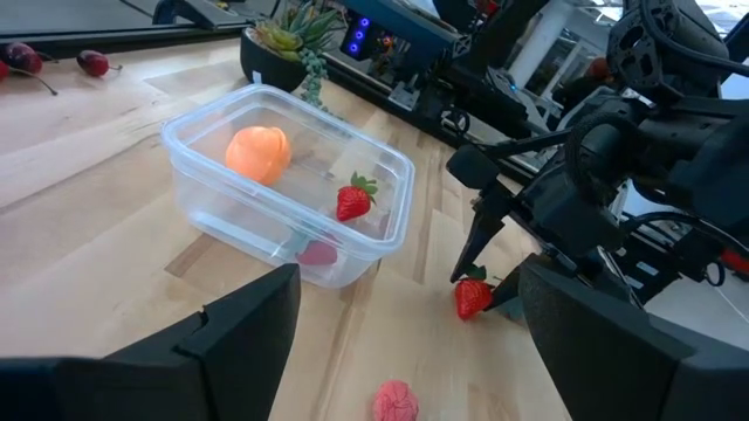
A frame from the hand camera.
Would the gripper still be short of the round orange fruit after advancing 500 millimetres in the direction it points?
[A] Yes
[B] No
B
Tell me whether the round orange fruit is left or right of the end effector.
[A] left
[B] right
A
How long is a straight line from the fingertips to the strawberry?
[A] 226 millimetres
[B] 460 millimetres
A
